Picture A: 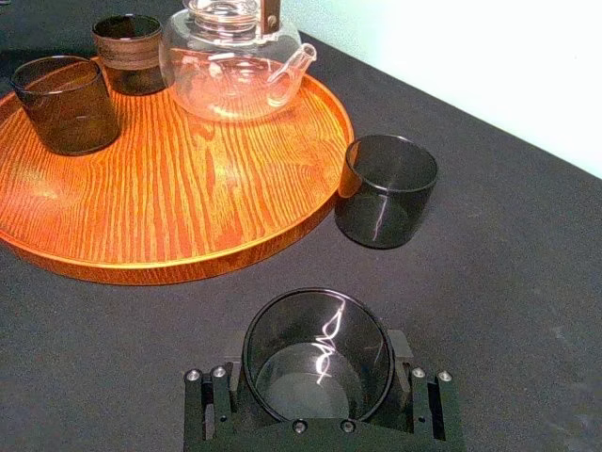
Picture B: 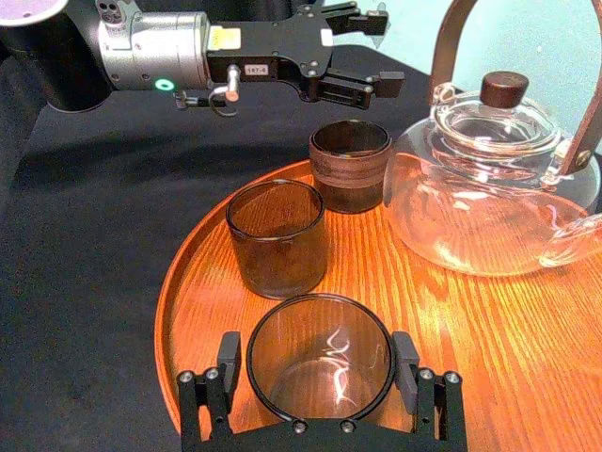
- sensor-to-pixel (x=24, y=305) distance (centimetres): 28.0
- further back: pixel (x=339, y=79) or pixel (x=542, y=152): pixel (x=339, y=79)
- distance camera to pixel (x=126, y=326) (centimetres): 25.9
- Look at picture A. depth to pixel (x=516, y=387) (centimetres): 21.1
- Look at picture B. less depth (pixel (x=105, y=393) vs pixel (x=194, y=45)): pixel (x=105, y=393)
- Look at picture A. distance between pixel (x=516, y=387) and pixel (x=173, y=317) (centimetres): 20.7
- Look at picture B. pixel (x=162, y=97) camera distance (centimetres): 61.3
